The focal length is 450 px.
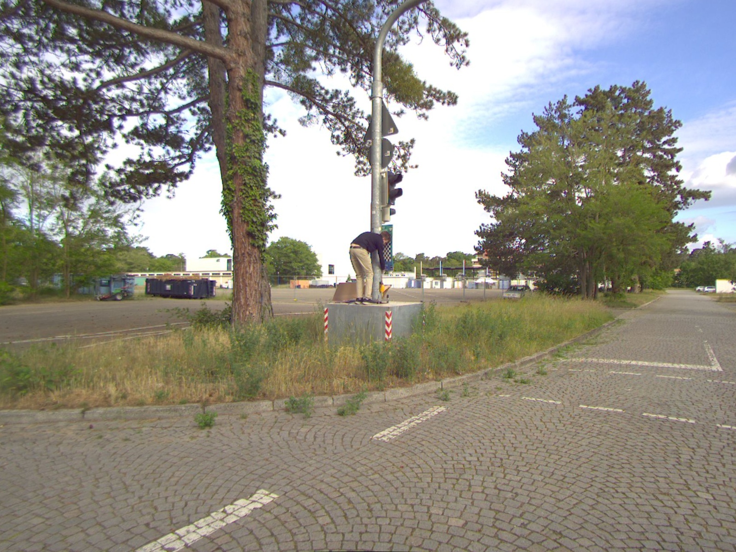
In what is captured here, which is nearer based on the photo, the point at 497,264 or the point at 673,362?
the point at 673,362

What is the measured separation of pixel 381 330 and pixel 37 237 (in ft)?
79.0

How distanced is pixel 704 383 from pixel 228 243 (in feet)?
29.5

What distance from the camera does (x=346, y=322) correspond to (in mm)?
7458

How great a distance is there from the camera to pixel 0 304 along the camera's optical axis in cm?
2166

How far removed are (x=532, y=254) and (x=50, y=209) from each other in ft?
113

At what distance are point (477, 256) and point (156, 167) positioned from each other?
112ft

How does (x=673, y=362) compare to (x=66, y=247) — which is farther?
(x=66, y=247)

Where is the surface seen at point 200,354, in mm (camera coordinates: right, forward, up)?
(-2545, 6870, -1153)

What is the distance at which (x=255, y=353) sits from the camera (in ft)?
23.6

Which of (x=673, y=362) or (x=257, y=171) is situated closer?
(x=673, y=362)

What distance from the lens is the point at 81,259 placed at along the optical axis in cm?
2906

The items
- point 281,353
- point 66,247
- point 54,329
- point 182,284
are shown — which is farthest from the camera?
point 182,284

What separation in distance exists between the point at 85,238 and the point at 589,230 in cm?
3179

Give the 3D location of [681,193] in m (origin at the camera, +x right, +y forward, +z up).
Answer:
(27.81, 40.18, 7.02)

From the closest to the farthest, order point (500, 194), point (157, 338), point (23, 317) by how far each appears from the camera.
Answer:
point (157, 338) → point (23, 317) → point (500, 194)

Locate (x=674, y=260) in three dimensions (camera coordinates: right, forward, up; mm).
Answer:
(47096, 69756, 2240)

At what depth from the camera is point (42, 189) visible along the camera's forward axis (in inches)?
1110

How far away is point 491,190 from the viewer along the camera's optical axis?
150 ft

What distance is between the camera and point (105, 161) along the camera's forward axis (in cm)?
1411

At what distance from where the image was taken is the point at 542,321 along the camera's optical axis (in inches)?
531

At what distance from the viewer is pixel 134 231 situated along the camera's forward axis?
28.2 m

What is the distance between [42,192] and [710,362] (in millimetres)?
30855
